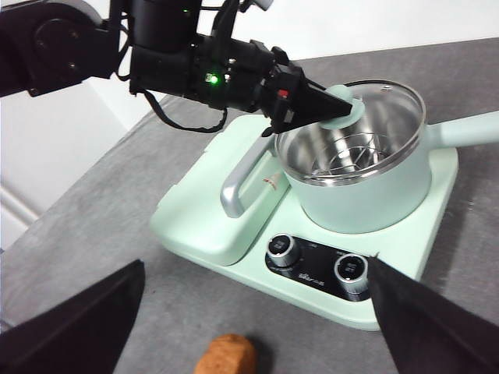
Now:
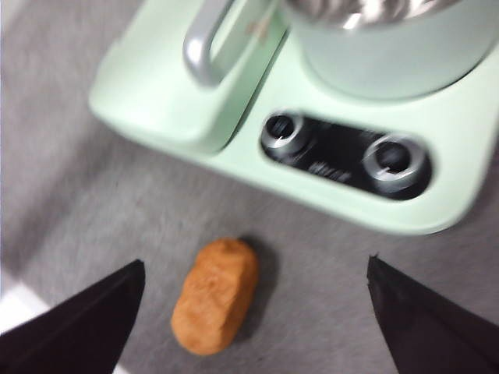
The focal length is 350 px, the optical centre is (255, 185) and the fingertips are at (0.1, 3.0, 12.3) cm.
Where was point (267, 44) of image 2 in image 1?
[276, 192]
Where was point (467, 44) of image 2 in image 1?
[401, 197]
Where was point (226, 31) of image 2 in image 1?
[250, 181]
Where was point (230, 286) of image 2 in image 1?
[231, 368]
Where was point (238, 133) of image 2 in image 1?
[250, 251]
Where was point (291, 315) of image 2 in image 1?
out of view
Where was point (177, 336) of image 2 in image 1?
out of view
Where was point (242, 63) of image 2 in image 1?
[258, 202]
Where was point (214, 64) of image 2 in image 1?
[240, 200]
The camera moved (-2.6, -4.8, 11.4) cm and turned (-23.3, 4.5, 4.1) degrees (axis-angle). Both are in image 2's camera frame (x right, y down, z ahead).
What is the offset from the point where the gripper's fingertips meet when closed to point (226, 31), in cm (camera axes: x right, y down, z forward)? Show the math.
In image 1: (250, 181)
Lens distortion: small, but the parallax is too slight for a reliable depth
Depth by eye ≈ 29.1 cm
Right of the camera = (x − centre x) × depth / focal length = (226 − 255) × 29.1 / 350 = -2.4 cm
Down from the camera = (y − centre y) × depth / focal length = (31 − 185) × 29.1 / 350 = -12.8 cm
Offset = (right, down, depth) − fingertips = (-2.4, -12.8, 29.1) − (0.1, 3.0, 12.3) = (-2.5, -15.8, 16.8) cm
Would closing now pinch that exact spot? no
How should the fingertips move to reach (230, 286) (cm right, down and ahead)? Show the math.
In image 1: (231, 368)
Lens distortion: small
With the camera's turn undone = (231, 368) rotated by (23.3, -4.5, -4.1) degrees = (214, 214)
Parallax in y = 214 − 286 = -72 px
Pixels from centre = 214 − 185 = 29 px
Depth = (focal length × move down − pixels from centre × move ahead) / parallax = (350 × (-4.8) − 29 × 11.4) / (-72) = (-1680 − 330.6) / (-72) = -2010.6 / (-72) = 27.9 cm
Right of the camera = (x − centre x) × depth / focal length = (230 − 255) × 27.9 / 350 = -2.0 cm
Down from the camera = (y − centre y) × depth / focal length = (286 − 185) × 27.9 / 350 = 8.1 cm
Offset = (right, down, depth) − fingertips = (-2.0, 8.1, 27.9) − (0.1, 3.0, 12.3) = (-2.1, 5.1, 15.6) cm
Would closing now pinch that exact spot? no
